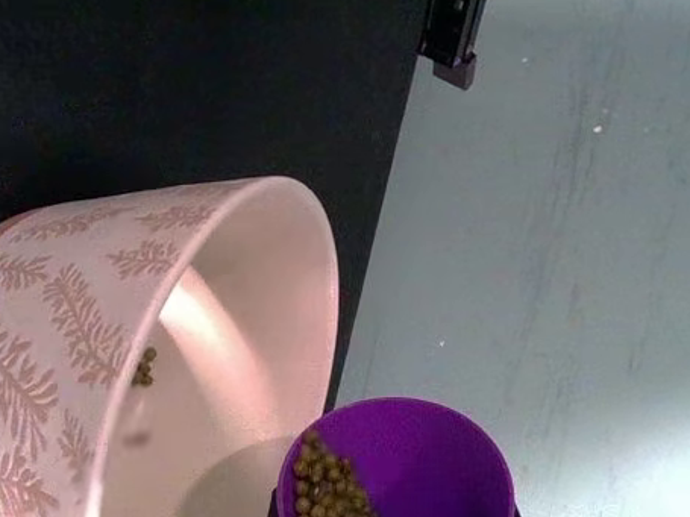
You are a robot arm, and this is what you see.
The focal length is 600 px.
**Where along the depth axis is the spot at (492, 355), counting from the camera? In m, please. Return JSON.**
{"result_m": 0.779}

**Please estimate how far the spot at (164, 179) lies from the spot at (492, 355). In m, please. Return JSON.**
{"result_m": 0.622}

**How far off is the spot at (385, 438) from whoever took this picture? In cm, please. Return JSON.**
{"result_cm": 16.2}

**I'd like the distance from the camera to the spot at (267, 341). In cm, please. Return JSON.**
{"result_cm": 23.3}

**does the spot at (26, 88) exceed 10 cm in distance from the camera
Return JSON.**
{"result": true}

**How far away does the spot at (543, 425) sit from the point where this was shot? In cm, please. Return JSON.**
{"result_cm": 74.6}

